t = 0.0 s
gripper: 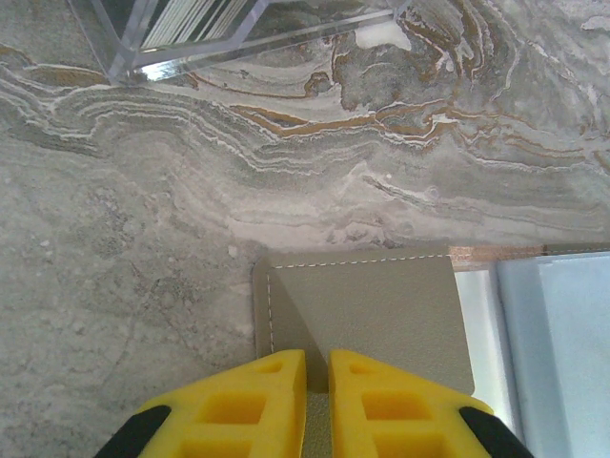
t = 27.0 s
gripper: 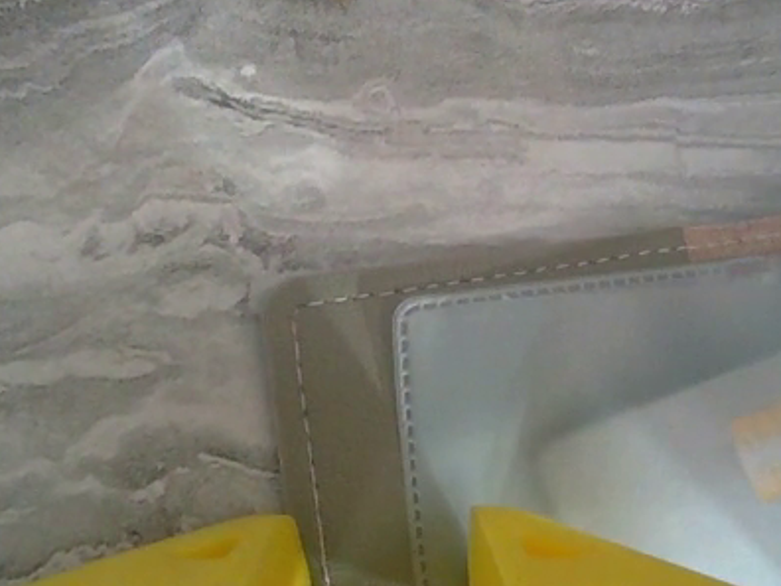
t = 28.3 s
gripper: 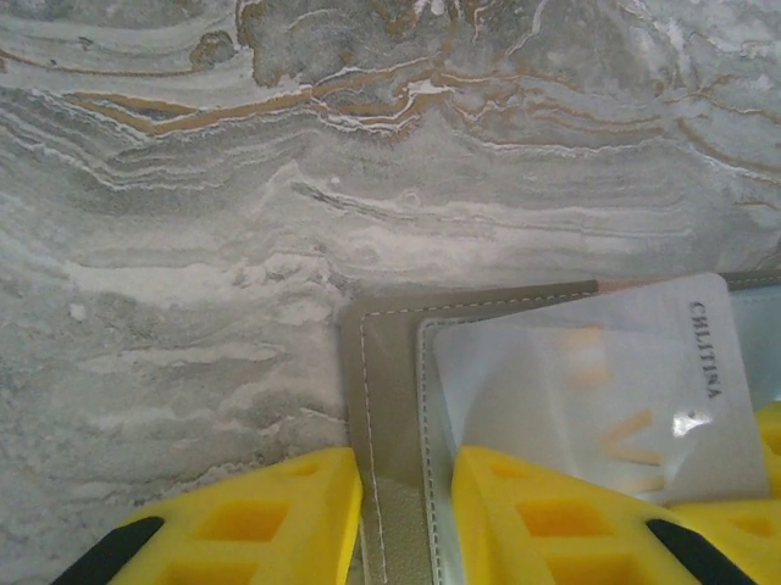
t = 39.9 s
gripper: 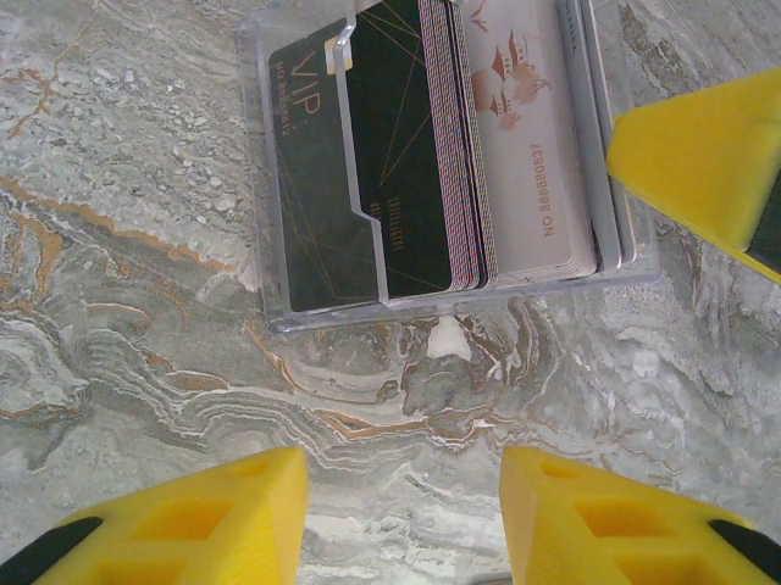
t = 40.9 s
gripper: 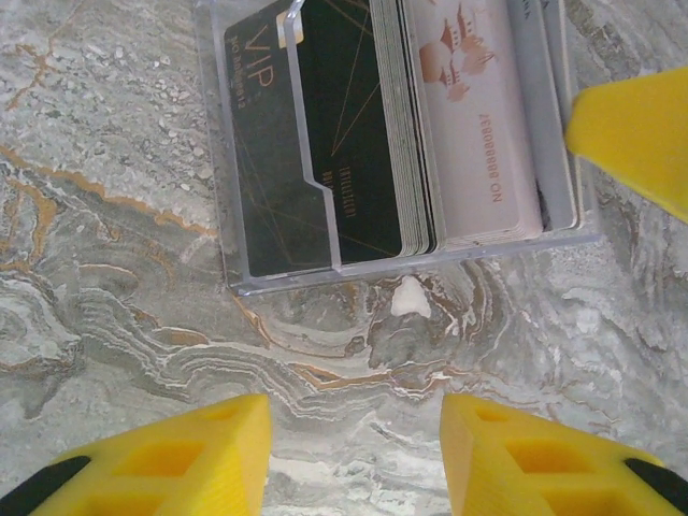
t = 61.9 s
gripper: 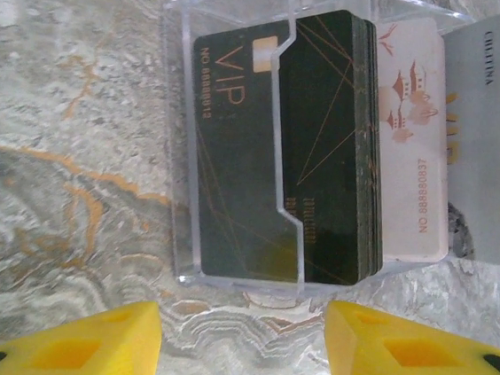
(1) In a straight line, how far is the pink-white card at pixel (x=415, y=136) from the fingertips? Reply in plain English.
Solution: roughly 93 mm
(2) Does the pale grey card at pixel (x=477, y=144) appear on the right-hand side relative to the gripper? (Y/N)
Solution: Y.
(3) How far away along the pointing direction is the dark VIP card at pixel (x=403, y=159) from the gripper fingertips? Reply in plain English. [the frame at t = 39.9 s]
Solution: Around 61 mm to go.
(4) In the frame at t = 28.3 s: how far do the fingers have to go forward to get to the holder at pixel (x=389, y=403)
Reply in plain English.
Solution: 9 mm.
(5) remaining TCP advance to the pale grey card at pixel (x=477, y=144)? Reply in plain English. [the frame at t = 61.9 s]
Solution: The pale grey card at pixel (x=477, y=144): 58 mm.
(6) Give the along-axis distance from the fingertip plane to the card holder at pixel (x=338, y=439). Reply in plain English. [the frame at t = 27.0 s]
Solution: I'd say 8 mm.
